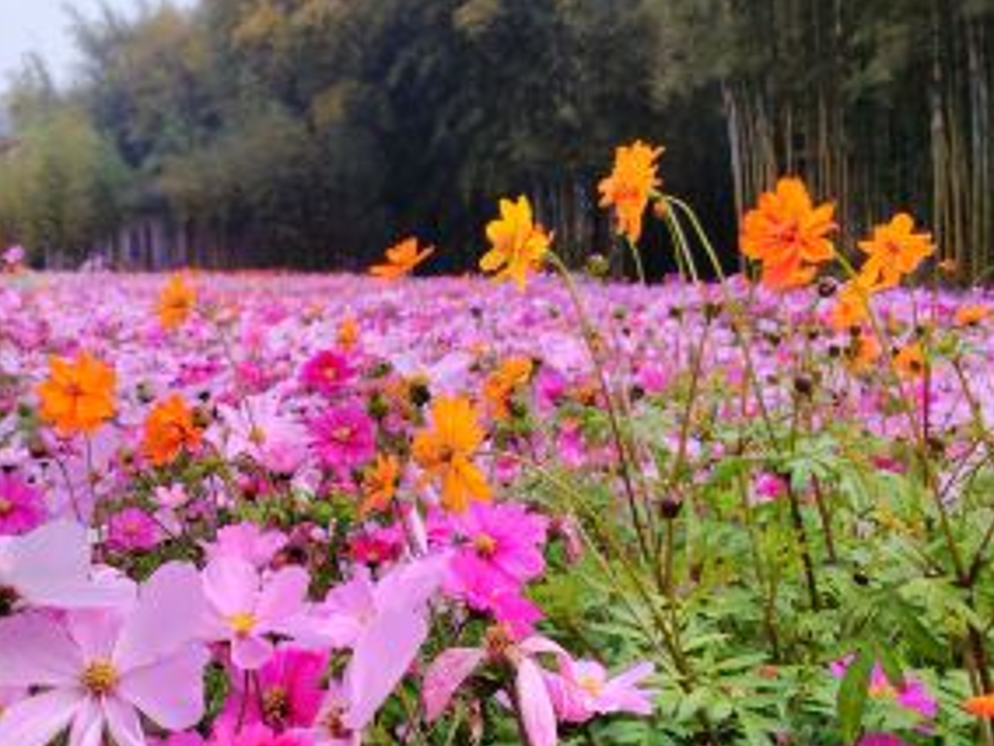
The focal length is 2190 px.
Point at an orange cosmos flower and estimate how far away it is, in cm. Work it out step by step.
Location: (453, 453)
Edge pixels: (442, 397), (463, 509)
Span in pixels = √((463 - 442)² + (509 - 397)²) = 114 px
True span ≈ 5.5 cm
Distance = focal length × true span / span in pixels = 2190 × 5.5 / 114 = 105.7 cm
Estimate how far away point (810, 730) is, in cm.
106.1
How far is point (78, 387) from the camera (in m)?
1.075
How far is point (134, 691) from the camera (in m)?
1.025
